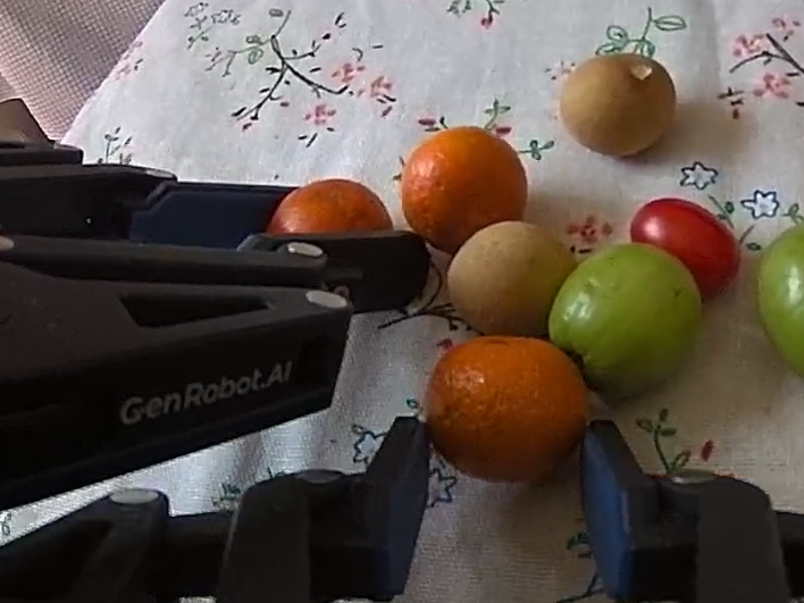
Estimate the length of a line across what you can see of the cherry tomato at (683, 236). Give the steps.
True span: about 2.6 cm
Endpoints: (646, 205), (732, 277)
Span in the image = sqrt((732 - 646)^2 + (277 - 205)^2) = 112 px
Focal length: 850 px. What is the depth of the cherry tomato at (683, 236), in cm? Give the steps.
Depth = focal length * true span / span in the image = 850 * 2.6 / 112 = 19.7 cm
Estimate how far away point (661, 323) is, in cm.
16.6
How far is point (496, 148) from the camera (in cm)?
20.2
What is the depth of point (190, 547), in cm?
8.7
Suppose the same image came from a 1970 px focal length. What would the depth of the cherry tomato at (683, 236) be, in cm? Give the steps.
Depth = focal length * true span / span in the image = 1970 * 2.6 / 112 = 45.7 cm
